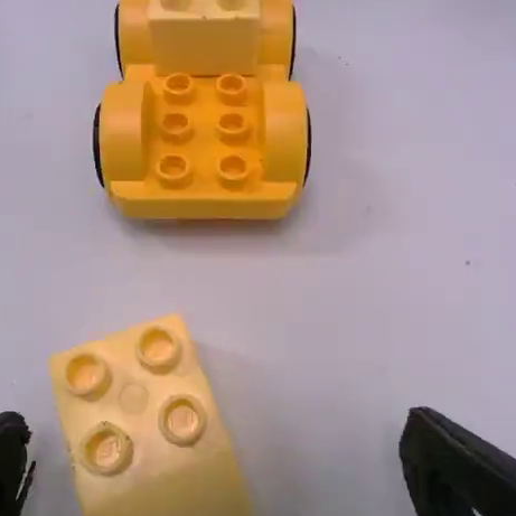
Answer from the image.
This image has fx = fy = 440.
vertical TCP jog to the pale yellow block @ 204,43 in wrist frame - Up by 7.8 centimeters.
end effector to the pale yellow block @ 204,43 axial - 7.7 centimeters.
